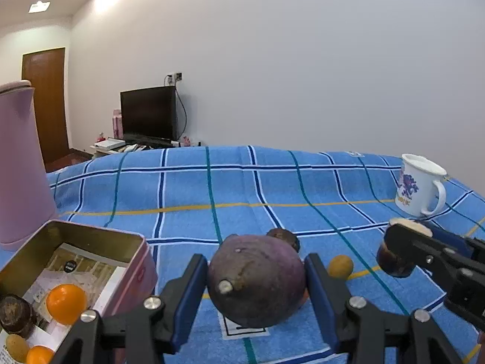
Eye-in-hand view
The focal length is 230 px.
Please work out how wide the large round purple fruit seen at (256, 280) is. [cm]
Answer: 4.7 cm
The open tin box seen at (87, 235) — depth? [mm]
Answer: 193 mm
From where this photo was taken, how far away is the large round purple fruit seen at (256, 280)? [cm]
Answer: 9.3 cm
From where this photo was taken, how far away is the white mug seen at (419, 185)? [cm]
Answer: 32.3 cm
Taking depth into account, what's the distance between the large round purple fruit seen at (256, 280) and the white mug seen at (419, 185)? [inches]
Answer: 14.8 in
